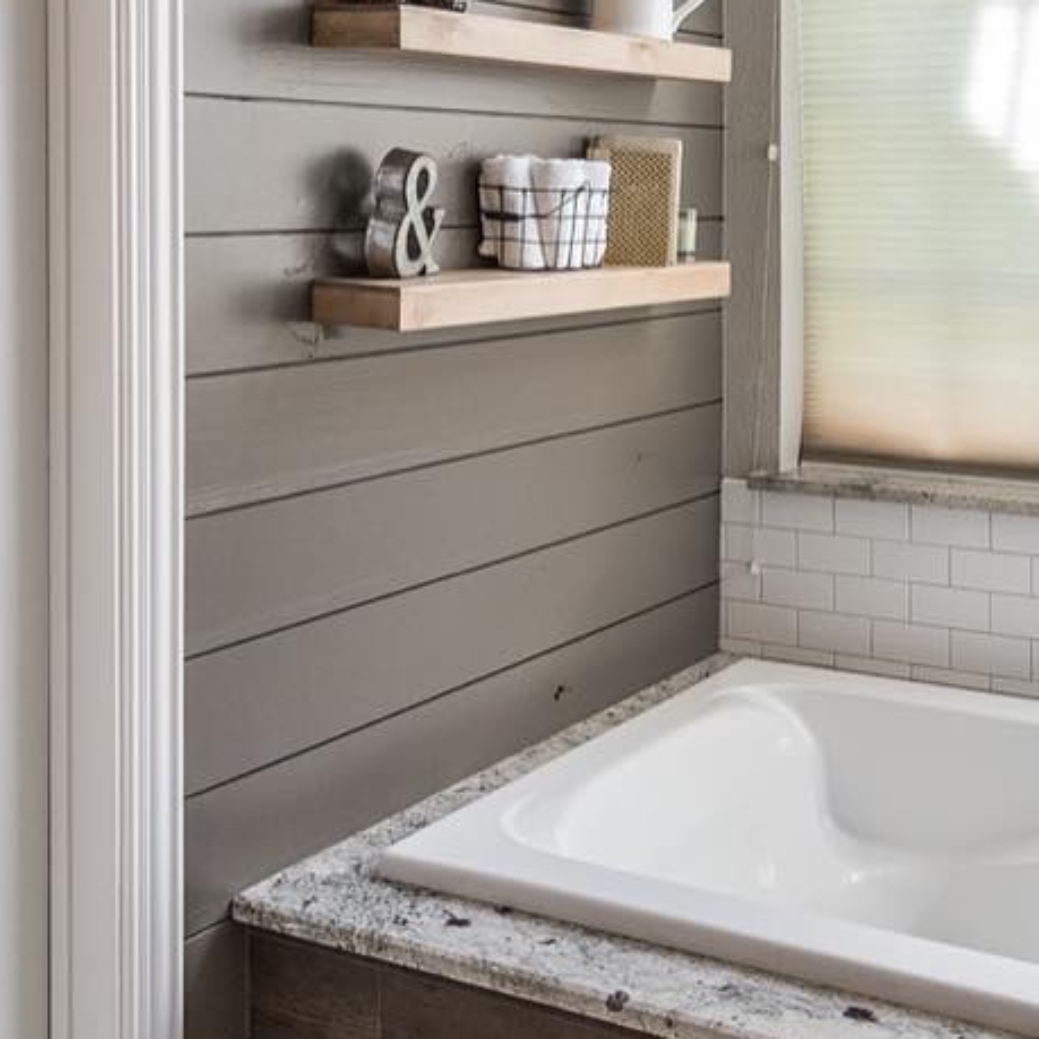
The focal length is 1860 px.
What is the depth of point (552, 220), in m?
2.678
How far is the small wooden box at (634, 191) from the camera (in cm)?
302.3
